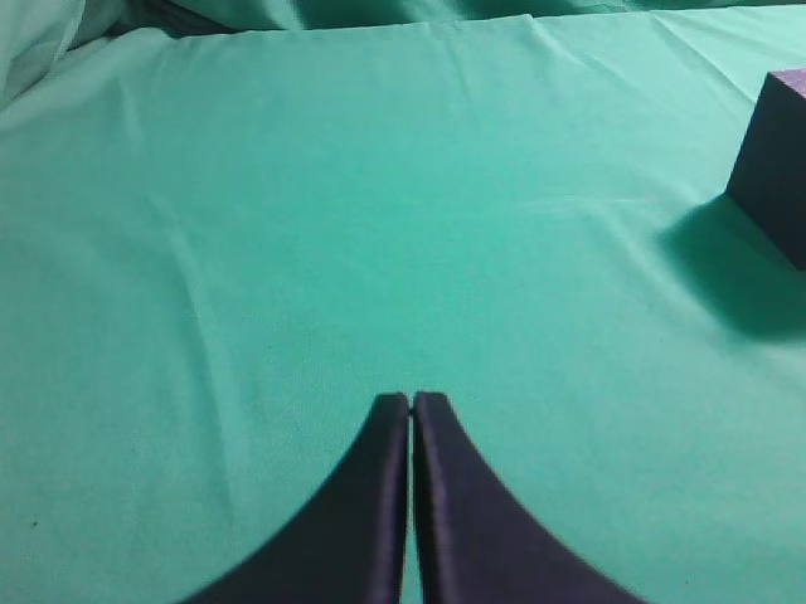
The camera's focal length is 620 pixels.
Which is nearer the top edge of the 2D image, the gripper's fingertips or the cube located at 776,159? The cube located at 776,159
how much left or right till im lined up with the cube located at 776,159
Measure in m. Right 0.199 m
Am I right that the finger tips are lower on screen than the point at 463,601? No
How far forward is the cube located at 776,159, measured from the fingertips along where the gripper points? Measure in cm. 24.2 cm
